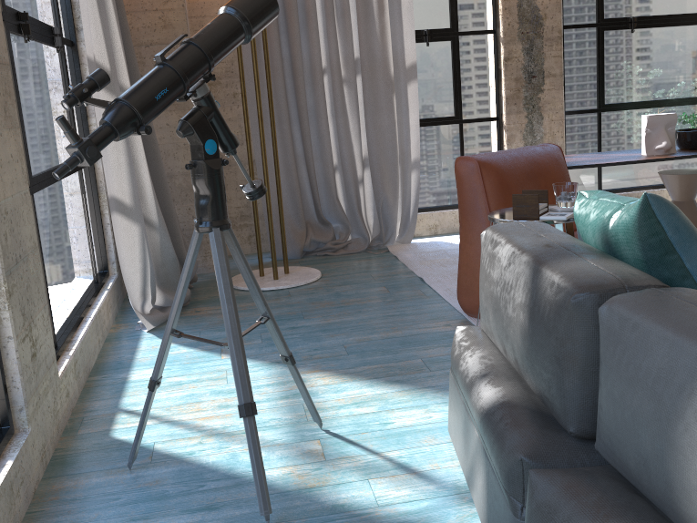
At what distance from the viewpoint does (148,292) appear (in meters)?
4.08

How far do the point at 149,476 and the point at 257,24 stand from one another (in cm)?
136

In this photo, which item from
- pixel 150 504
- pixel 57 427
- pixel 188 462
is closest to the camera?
pixel 150 504

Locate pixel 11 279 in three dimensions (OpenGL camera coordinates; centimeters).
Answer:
(-99, -5, -239)

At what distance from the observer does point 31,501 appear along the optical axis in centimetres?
234

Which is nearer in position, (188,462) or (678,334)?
(678,334)

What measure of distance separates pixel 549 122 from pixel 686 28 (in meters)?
1.31

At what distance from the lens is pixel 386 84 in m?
5.45

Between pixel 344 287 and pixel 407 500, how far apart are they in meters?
2.48

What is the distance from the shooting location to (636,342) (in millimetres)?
1353

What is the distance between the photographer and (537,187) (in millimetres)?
3817

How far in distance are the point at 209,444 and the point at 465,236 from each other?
1.64m

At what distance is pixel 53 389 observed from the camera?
2.76m

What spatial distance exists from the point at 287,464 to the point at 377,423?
0.38m

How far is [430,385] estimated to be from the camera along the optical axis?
2.99 meters

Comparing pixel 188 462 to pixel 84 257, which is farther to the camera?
pixel 84 257

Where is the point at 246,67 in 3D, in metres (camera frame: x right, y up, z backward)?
(-0.68, 1.29, -5.41)

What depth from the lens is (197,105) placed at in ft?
7.18

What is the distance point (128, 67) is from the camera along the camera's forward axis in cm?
431

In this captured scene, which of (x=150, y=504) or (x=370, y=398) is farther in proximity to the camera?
(x=370, y=398)

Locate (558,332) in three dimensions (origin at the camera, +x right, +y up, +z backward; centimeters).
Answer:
(43, -14, -164)

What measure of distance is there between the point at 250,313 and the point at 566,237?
2.40m

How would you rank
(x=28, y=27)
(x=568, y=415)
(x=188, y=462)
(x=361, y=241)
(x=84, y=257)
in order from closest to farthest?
(x=568, y=415)
(x=188, y=462)
(x=28, y=27)
(x=84, y=257)
(x=361, y=241)
